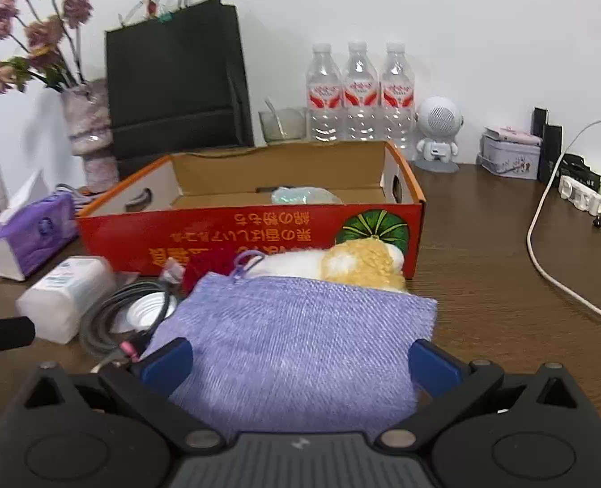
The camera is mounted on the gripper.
**Question:** What's the camera depth reading for the spot at (130, 188) in mm? Return JSON.
**Answer:** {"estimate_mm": 377}

**Question:** Camera-to-spot at (439, 254) range in mm? Return JSON.
**Answer:** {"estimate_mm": 307}

**Question:** More than 73 mm between the camera and the spot at (265, 463)? Return JSON.
**Answer:** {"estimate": false}

